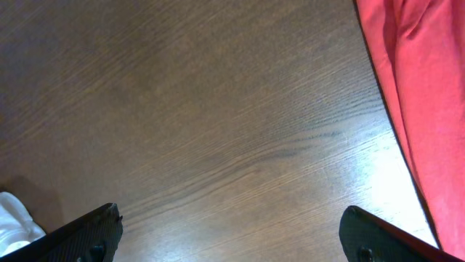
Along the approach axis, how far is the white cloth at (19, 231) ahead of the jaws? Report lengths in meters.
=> 0.174 meters
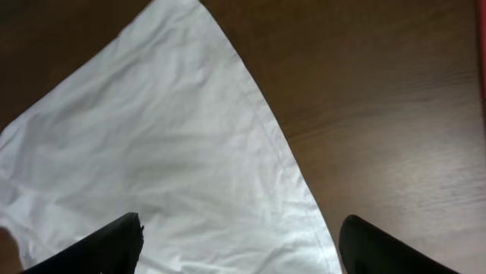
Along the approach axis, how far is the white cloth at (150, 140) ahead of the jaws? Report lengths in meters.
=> 0.261 meters
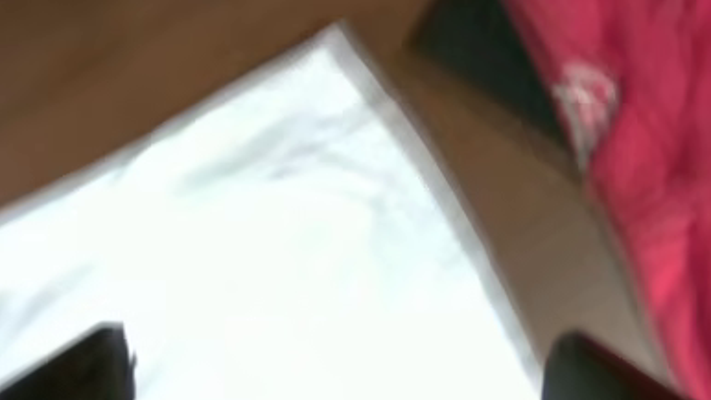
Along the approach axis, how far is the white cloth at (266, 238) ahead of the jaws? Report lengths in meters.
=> 0.169 meters
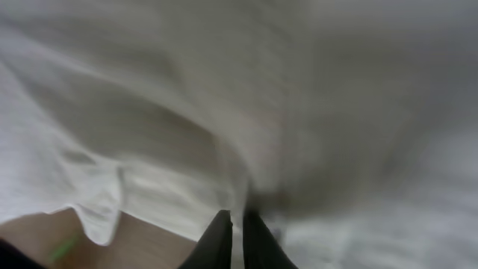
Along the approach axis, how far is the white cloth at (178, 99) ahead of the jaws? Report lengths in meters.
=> 0.018 meters
